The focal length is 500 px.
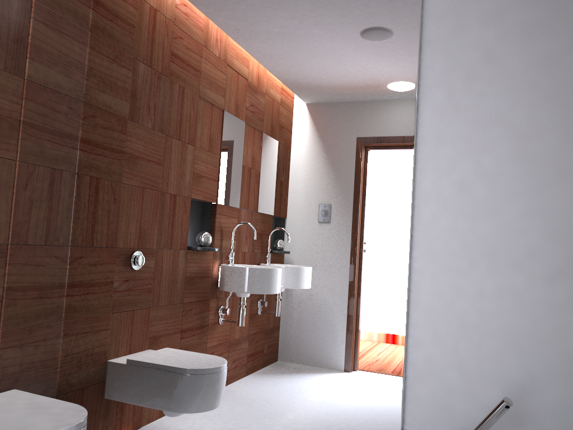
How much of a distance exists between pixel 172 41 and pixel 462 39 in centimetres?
113

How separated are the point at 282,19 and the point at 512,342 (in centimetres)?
136

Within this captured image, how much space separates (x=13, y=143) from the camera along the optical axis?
6.16 feet

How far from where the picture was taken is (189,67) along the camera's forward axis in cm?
199

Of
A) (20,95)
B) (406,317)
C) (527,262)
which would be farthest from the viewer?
(20,95)

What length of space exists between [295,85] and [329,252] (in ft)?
2.03

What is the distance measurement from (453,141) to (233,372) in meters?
1.11

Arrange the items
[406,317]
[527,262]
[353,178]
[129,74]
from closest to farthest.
[527,262] < [406,317] < [353,178] < [129,74]

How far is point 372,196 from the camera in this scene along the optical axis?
5.48 ft

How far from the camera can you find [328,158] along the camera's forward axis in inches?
68.5

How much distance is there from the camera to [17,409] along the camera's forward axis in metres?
1.59

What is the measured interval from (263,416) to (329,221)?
0.72 meters

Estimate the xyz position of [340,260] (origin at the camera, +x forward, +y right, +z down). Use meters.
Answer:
(1.69, 0.18, 0.16)

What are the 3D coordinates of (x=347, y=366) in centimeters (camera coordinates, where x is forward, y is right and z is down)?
(165, 20, 50)

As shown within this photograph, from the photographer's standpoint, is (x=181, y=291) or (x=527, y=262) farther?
(x=181, y=291)

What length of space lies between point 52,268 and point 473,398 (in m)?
1.67

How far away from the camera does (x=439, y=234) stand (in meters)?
1.60

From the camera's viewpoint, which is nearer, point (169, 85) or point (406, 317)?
point (406, 317)

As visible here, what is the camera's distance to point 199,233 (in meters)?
1.91

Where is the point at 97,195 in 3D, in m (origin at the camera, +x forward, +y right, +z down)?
(2.11, -0.81, -0.08)

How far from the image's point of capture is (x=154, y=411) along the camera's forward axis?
1.92 m

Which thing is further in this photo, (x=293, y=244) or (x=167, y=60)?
(x=167, y=60)

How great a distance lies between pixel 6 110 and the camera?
1.85 m
